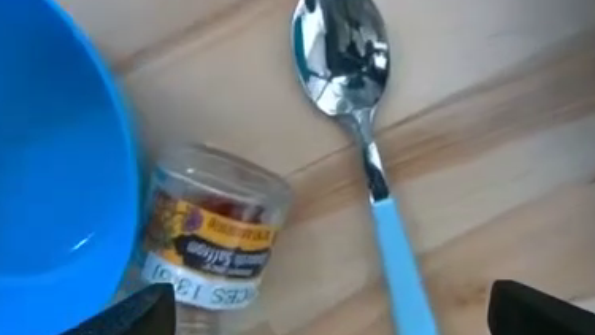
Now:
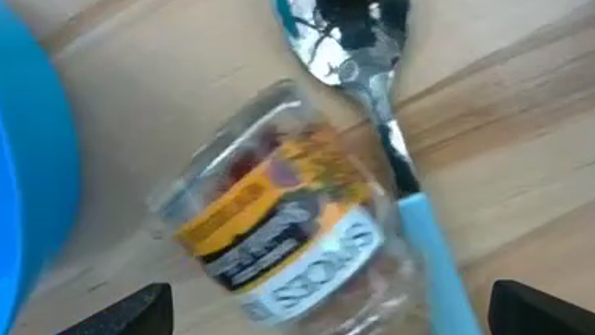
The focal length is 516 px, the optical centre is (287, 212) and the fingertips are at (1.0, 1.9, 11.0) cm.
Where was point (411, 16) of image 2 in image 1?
[392, 68]
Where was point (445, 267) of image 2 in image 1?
[404, 255]
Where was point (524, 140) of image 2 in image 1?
[470, 159]
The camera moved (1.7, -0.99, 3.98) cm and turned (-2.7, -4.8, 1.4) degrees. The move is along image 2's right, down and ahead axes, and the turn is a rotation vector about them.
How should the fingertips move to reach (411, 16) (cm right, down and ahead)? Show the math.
Same point in image 1: (392, 68)
Lens distortion: small
Corrected for the turn = (392, 68) rotated by (2.7, 4.8, -1.4) degrees = (436, 35)
Disparity in x = 436 − 411 = 25 px
Pixels from centre = 436 − 287 = 149 px
Depth = (focal length × move right − pixels from centre × move ahead) ÷ disparity = (516 × 1.7 − 149 × 3.98) ÷ 25 = (877.2 − 593.02) ÷ 25 = 284.18 ÷ 25 = 11.4 cm
Right of the camera = (x − centre x) × depth ÷ focal length = (411 − 287) × 11.4 ÷ 516 = 2.7 cm
Down from the camera = (y − centre y) × depth ÷ focal length = (16 − 212) × 11.4 ÷ 516 = -4.3 cm
Offset = (right, down, depth) − fingertips = (2.7, -4.3, 11.4) − (1.0, 1.9, 11.0) = (1.7, -6.2, 0.4) cm
Between the fingers? no
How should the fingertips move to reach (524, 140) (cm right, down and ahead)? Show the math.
Same point in image 1: (470, 159)
Lens distortion: small, but the point shifts too little to triangulate reliably
Estimated depth ≈ 12.2 cm
Right of the camera = (x − centre x) × depth ÷ focal length = (524 − 287) × 12.2 ÷ 516 = 5.6 cm
Down from the camera = (y − centre y) × depth ÷ focal length = (140 − 212) × 12.2 ÷ 516 = -1.7 cm
Offset = (right, down, depth) − fingertips = (5.6, -1.7, 12.2) − (1.0, 1.9, 11.0) = (4.6, -3.6, 1.2) cm
Between the fingers? no
